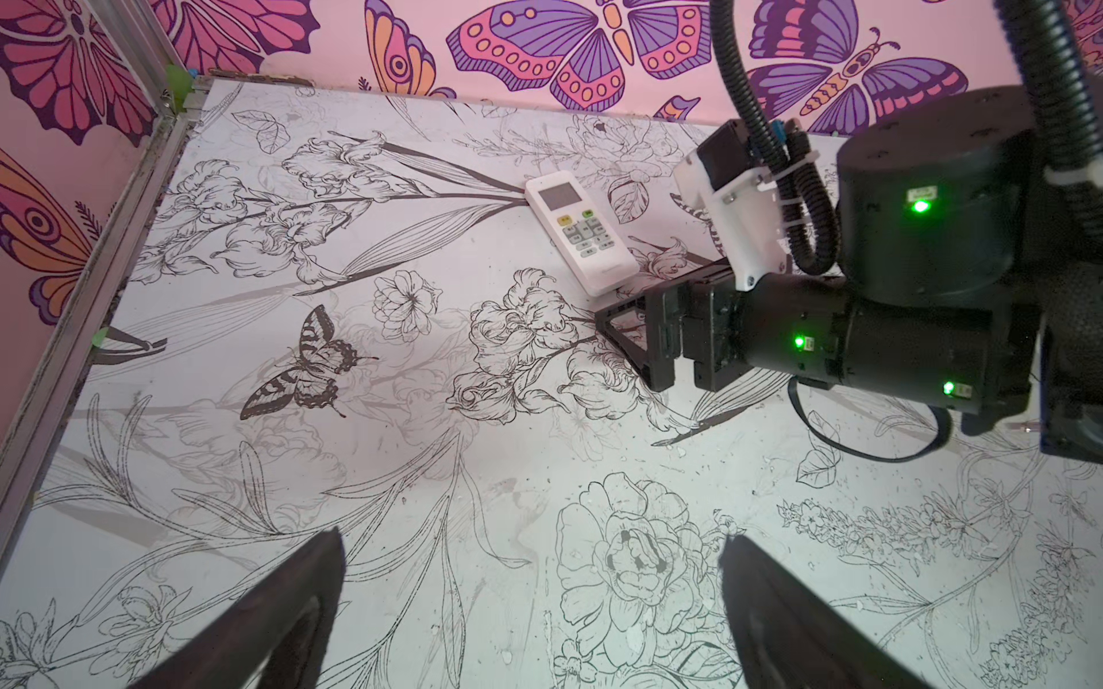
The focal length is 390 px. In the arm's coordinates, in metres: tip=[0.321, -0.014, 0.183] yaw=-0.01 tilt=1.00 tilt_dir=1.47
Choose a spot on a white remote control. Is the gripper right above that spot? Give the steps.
White remote control: at (587, 240)
Spot straight below the gripper: (485, 571)
Error right in the picture ≈ 0.080 m
Error up in the picture ≈ 0.249 m
Picture right, in the arm's axes = (cos(yaw), sin(yaw)) = (cos(-0.01), sin(-0.01)) = (1.000, -0.010)
Picture up, in the arm's axes = (-sin(yaw), cos(yaw)) = (0.010, 1.000)
Move = error right × picture right + error up × picture up = 0.080 × (1.000, -0.010) + 0.249 × (0.010, 1.000) = (0.082, 0.248) m
New position = tip + move = (0.321, -0.014) + (0.082, 0.248) = (0.403, 0.234) m
Length of the move = √(0.082² + 0.248²) = 0.261 m
Lined up (within 0.02 m)? 0.261 ≥ 0.02, so no
